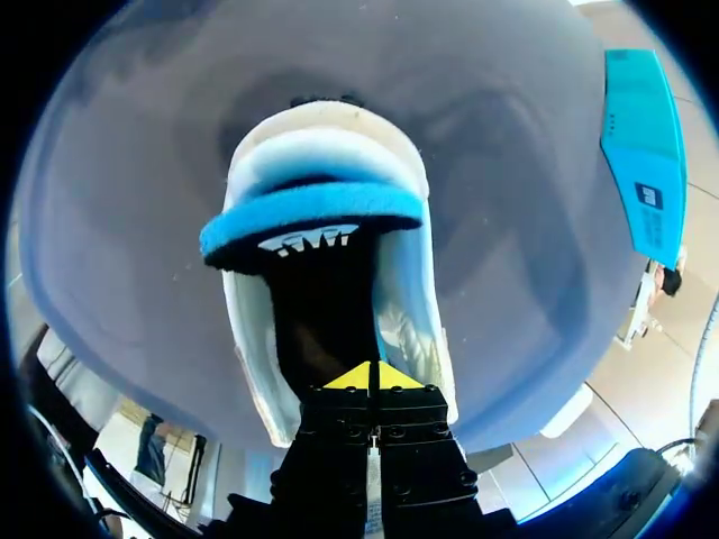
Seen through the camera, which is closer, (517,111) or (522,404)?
(517,111)

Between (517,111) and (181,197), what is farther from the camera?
(517,111)

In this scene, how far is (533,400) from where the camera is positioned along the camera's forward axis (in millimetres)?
385

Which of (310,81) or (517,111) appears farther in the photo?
(517,111)

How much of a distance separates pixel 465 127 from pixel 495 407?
424mm

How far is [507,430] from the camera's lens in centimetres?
42.6

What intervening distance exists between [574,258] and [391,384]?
310mm

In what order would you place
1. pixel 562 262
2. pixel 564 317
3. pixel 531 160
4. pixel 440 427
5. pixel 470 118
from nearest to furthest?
1. pixel 440 427
2. pixel 470 118
3. pixel 531 160
4. pixel 562 262
5. pixel 564 317

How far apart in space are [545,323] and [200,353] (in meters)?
0.423

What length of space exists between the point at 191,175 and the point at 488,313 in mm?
294

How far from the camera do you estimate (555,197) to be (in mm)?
190

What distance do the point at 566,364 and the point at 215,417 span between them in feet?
2.123

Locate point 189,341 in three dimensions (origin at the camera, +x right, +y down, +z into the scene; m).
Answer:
(-0.176, 0.062, 0.167)

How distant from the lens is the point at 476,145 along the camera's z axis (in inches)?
6.10

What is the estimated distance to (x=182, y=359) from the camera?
0.173m

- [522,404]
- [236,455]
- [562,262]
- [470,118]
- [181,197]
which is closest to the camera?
[181,197]

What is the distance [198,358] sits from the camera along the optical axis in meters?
0.176

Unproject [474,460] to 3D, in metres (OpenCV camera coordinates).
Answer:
(0.573, 1.061, 0.961)

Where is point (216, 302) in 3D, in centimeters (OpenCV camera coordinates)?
(-12.9, 2.1, 16.1)

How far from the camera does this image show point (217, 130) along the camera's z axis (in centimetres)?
11.2

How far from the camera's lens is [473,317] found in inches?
8.84

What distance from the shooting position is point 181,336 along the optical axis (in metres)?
0.163

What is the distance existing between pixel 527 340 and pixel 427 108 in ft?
1.004
